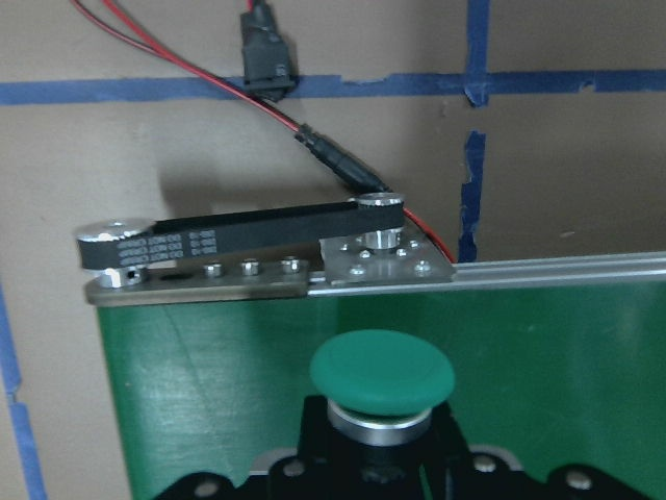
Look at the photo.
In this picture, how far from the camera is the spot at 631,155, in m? Approximately 0.237 m.
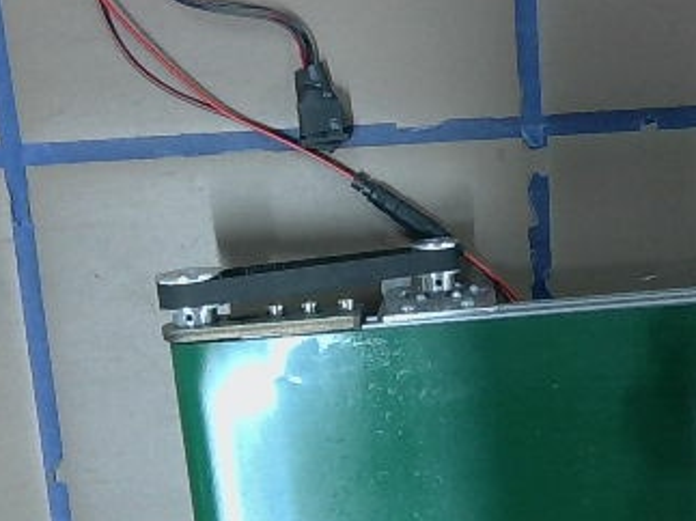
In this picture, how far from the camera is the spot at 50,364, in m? Approximately 0.494 m.
